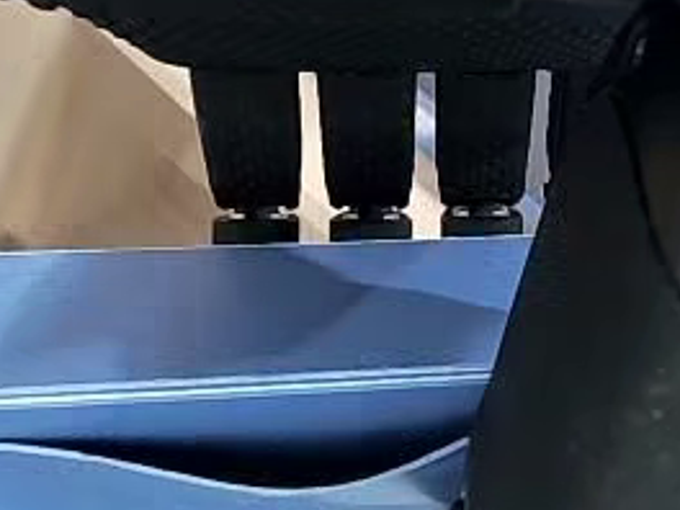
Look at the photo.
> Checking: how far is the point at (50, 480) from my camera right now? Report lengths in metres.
0.121
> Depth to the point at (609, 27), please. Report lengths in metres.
0.081
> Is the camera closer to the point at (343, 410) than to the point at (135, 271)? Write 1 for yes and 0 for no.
1
